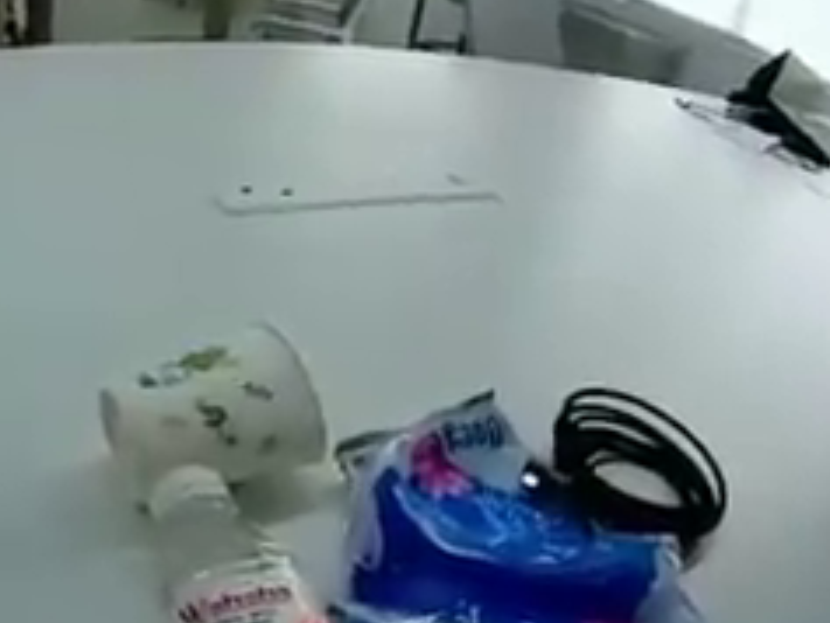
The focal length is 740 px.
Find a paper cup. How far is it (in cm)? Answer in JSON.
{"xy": [232, 407], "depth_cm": 30.2}
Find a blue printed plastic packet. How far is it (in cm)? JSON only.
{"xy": [481, 575], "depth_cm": 27.9}
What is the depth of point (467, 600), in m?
0.276
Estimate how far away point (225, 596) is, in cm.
22.4
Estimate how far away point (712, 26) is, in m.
2.410
